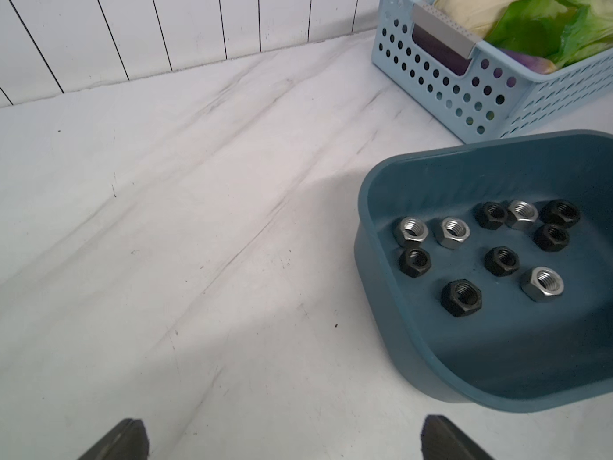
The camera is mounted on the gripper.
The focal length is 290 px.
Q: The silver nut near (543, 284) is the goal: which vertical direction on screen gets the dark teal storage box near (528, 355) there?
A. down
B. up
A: B
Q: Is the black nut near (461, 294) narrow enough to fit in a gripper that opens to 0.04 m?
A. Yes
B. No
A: A
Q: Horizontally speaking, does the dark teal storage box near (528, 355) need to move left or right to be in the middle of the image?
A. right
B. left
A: B
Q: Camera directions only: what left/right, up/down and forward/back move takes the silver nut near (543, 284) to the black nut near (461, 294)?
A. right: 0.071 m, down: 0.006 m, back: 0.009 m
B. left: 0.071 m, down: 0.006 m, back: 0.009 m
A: B
